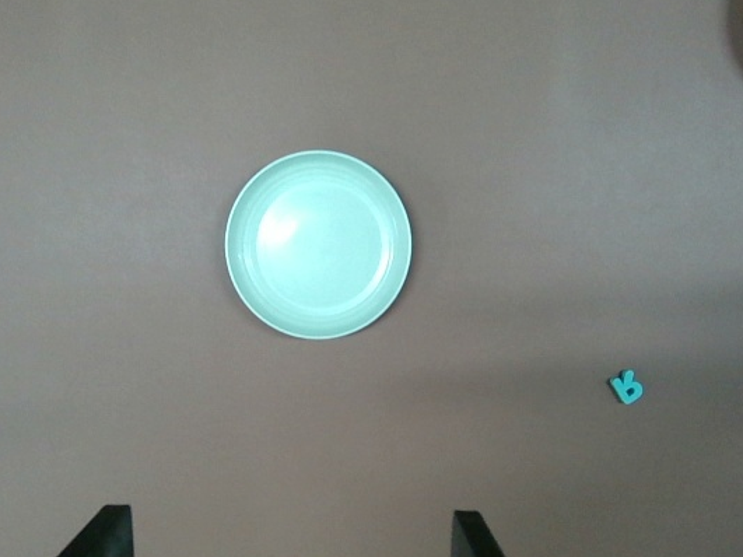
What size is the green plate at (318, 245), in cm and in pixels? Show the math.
Actual size ≈ 20.1 cm
Edge pixels: (318, 150), (318, 339)
Apparent size = 339 - 150 = 189 px
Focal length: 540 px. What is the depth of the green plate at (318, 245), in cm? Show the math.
Distance from the camera = focal length * actual size / apparent size = 540 * 20.1 / 189 = 57.4 cm
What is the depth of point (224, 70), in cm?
58.1
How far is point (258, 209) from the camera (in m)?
0.592
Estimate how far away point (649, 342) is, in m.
0.610
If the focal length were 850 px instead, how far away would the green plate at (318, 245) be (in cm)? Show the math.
Distance from the camera = focal length * actual size / apparent size = 850 * 20.1 / 189 = 90.4 cm
